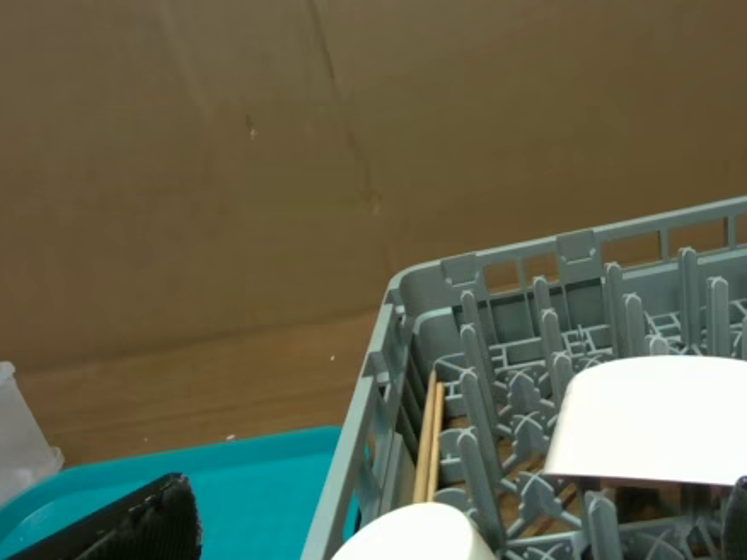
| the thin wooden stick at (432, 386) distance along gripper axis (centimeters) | 29 |
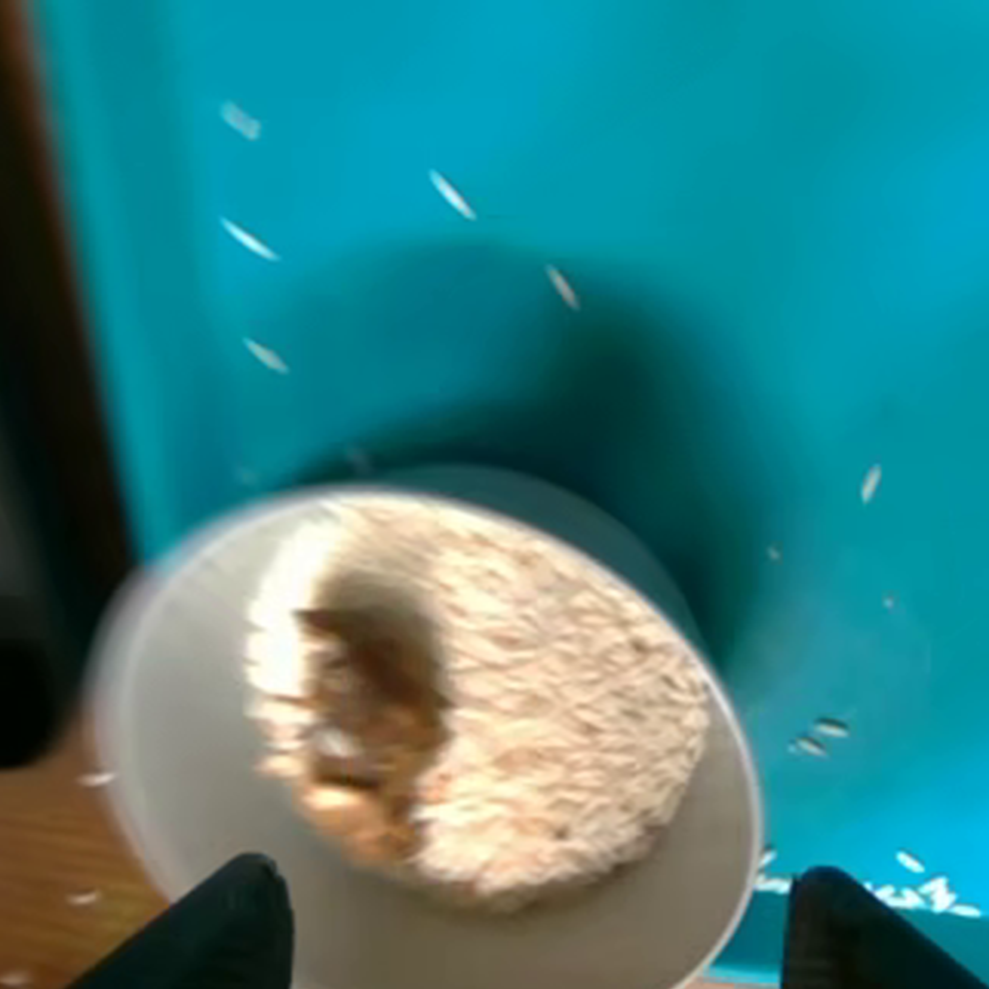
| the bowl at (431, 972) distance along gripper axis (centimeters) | 8 |
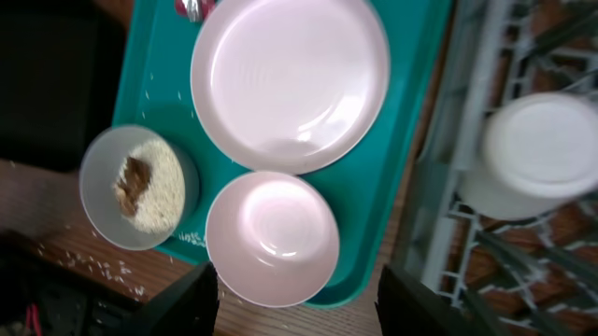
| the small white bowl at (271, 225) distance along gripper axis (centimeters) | 18 |
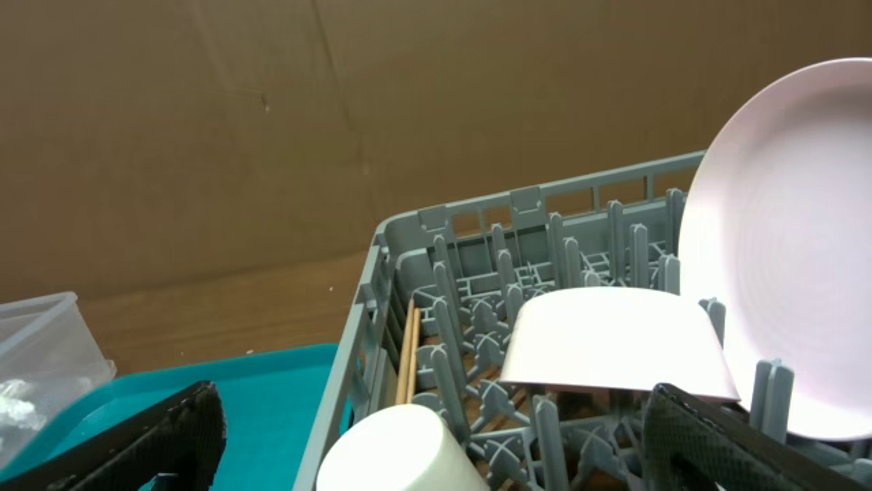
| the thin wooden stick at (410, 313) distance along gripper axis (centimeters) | 29 |
